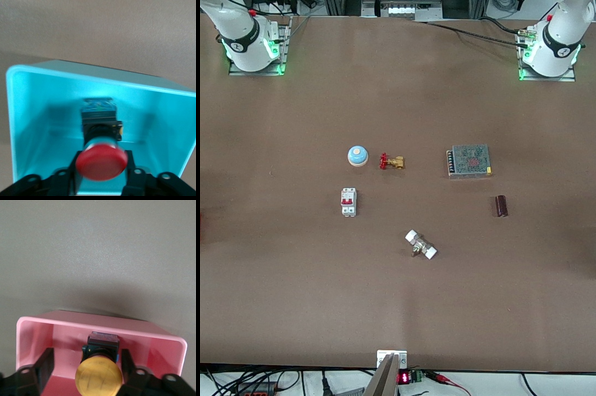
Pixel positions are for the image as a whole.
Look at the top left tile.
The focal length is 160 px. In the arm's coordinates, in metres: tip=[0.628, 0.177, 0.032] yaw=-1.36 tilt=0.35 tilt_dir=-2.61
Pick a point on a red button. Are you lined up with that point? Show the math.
Red button: pixel (101, 160)
Going straight down, the gripper lands at: (102, 135)
Gap right in the image ≈ -0.002 m
Gap up in the image ≈ 0.037 m, ignoring height (the point only appears below the landing spot because of the viewpoint)
Image right, in the arm's axes = (cos(yaw), sin(yaw)) = (cos(-1.36), sin(-1.36)) = (0.209, -0.978)
Image up, in the arm's axes = (-sin(yaw), cos(yaw)) = (0.978, 0.209)
Move = gap right × image right + gap up × image up = -0.002 × (0.209, -0.978) + 0.037 × (0.978, 0.209) = (0.036, 0.010) m
New position = tip + move = (0.628, 0.177) + (0.036, 0.010) = (0.664, 0.187) m
Length of the move = √(0.036² + 0.010²) = 0.037 m
Lined up (within 0.02 m)? 0.037 ≥ 0.02, so no
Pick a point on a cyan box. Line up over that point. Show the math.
Cyan box: pixel (31, 119)
Going straight down, the gripper lands at: (102, 135)
Gap right in the image ≈ -0.060 m
Gap up in the image ≈ 0.056 m
Image right, in the arm's axes = (cos(yaw), sin(yaw)) = (cos(-1.36), sin(-1.36)) = (0.209, -0.978)
Image up, in the arm's axes = (-sin(yaw), cos(yaw)) = (0.978, 0.209)
Move = gap right × image right + gap up × image up = -0.060 × (0.209, -0.978) + 0.056 × (0.978, 0.209) = (0.042, 0.070) m
New position = tip + move = (0.628, 0.177) + (0.042, 0.070) = (0.670, 0.247) m
Length of the move = √(0.042² + 0.070²) = 0.082 m
Lined up to begin with (within 0.02 m)? 0.082 ≥ 0.02, so no
